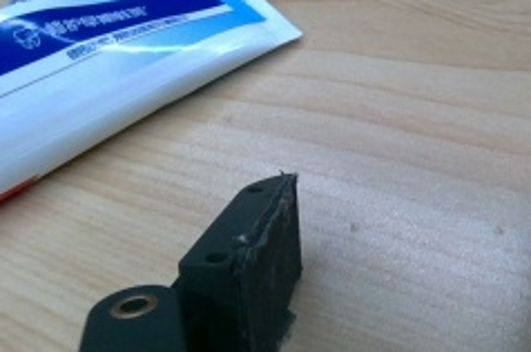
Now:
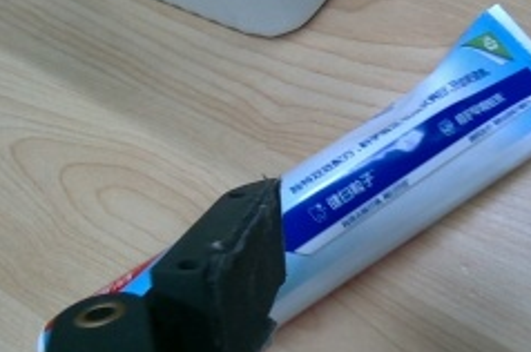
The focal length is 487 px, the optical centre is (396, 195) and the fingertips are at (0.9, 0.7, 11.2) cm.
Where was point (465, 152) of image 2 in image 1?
[60, 72]
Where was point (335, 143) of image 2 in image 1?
out of view
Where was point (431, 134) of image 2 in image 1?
out of view
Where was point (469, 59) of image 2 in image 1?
out of view
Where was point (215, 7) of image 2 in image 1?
out of view
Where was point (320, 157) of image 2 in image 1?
out of view
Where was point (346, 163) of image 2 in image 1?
out of view
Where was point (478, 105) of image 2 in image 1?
[97, 17]
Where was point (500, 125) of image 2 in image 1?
[124, 41]
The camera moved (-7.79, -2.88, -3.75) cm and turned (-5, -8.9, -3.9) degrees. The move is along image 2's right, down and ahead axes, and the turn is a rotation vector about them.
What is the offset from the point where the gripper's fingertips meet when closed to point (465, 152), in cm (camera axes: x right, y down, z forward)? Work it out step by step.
Match in image 1: (60, 72)
Lens distortion: small
Corrected for the turn = (60, 72) rotated by (5, 8.9, 3.9) degrees = (164, 20)
Disparity in x = 164 - 465 = -301 px
Pixels from centre = 164 - 396 = -232 px
Depth = (focal length · move right - pixels from centre · move ahead) / disparity = (487 · (-7.79) - (-232) · (-3.75)) / (-301) = (-3793.73 - 870) / (-301) = -4663.73 / (-301) = 15.5 cm
Right of the camera = (x - centre x) · depth / focal length = (465 - 396) · 15.5 / 487 = 2.2 cm
Down from the camera = (y - centre y) · depth / focal length = (152 - 195) · 15.5 / 487 = -1.4 cm
Offset = (right, down, depth) - fingertips = (2.2, -1.4, 15.5) - (0.9, 0.7, 11.2) = (1.3, -2.1, 4.3) cm
Between the fingers? no
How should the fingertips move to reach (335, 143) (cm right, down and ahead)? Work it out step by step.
Match in image 1: out of view, so can't triangulate
Depth by eye ≈ 15.8 cm
Right of the camera = (x - centre x) · depth / focal length = (335 - 396) · 15.8 / 487 = -2.0 cm
Down from the camera = (y - centre y) · depth / focal length = (143 - 195) · 15.8 / 487 = -1.7 cm
Offset = (right, down, depth) - fingertips = (-2.0, -1.7, 15.8) - (0.9, 0.7, 11.2) = (-2.9, -2.4, 4.6) cm
Between the fingers? no
